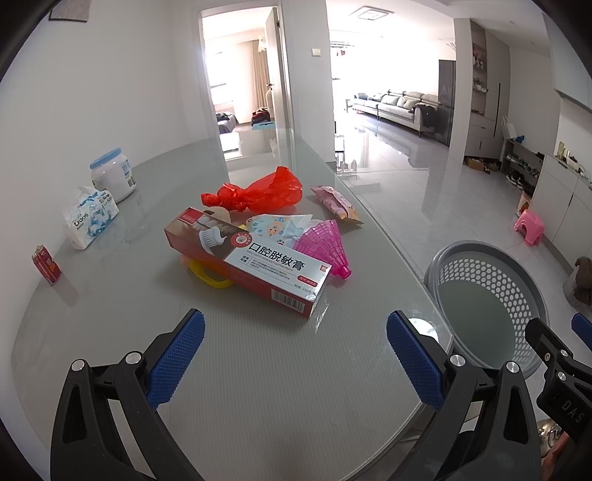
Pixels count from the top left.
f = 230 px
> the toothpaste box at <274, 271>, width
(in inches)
2.3
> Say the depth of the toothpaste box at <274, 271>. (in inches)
9.1
